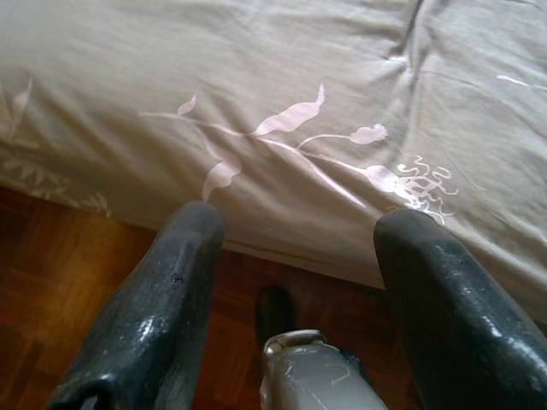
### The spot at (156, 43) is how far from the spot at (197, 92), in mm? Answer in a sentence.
distance from the spot at (197, 92) to the spot at (156, 43) is roughly 57 mm

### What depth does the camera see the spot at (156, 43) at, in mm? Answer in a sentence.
The distance from the camera to the spot at (156, 43) is 287 mm.

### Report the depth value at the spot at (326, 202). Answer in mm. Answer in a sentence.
The distance from the camera to the spot at (326, 202) is 277 mm.

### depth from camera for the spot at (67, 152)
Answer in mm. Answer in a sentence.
The camera sees the spot at (67, 152) at a depth of 300 mm.

